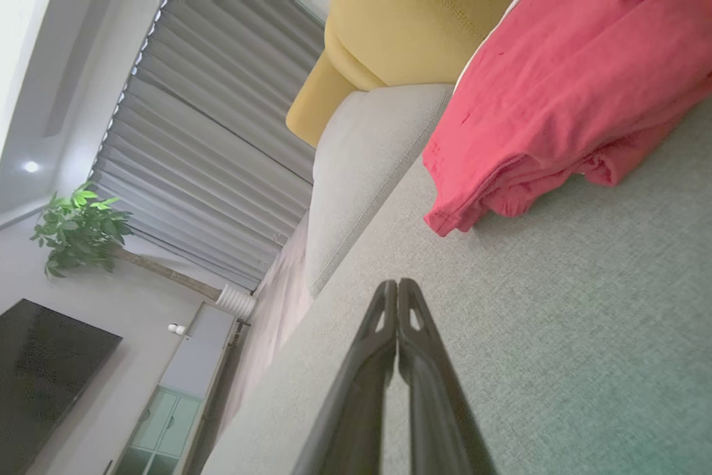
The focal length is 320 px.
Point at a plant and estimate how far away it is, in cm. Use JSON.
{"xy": [81, 228], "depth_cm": 283.2}
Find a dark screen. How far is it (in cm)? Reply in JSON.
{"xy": [31, 377], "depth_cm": 195.9}
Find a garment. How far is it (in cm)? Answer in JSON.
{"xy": [578, 99], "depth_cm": 13.9}
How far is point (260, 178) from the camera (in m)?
3.672
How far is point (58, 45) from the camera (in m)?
2.381
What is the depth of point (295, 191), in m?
3.820
